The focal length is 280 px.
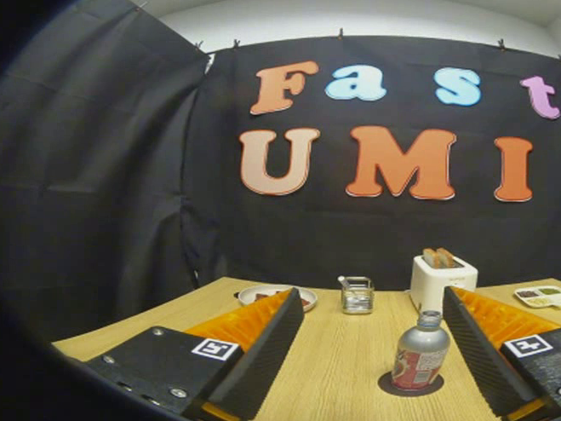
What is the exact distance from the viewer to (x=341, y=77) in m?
1.015

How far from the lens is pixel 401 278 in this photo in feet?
2.999

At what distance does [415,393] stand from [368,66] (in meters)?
1.233

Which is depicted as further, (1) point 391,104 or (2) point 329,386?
(1) point 391,104

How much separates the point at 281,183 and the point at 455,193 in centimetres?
66.2

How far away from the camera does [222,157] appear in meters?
1.222

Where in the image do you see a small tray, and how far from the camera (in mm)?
(543, 296), 517 mm

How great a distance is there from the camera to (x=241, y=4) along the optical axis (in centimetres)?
143.9

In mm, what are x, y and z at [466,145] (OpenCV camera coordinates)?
(661, -274, 818)

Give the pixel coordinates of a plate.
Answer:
[266,290]

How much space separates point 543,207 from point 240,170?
1241mm

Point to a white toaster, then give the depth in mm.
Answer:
[443,278], 528 mm

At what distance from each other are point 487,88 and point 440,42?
0.347m

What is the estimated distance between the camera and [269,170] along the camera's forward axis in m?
1.125

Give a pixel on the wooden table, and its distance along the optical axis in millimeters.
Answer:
(340, 389), 357 millimeters

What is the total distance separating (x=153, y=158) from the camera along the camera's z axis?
118.1 cm

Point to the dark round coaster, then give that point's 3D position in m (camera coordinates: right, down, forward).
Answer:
[432,388], at (0.203, 0.330, 0.303)

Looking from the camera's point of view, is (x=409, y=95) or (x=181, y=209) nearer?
(x=409, y=95)

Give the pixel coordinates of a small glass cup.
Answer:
[357,295]

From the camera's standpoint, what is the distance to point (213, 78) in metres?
1.275

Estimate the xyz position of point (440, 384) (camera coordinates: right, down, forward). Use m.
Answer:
(0.220, 0.329, 0.305)

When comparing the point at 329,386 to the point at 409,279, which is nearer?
the point at 329,386

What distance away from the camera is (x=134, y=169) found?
1.104 m
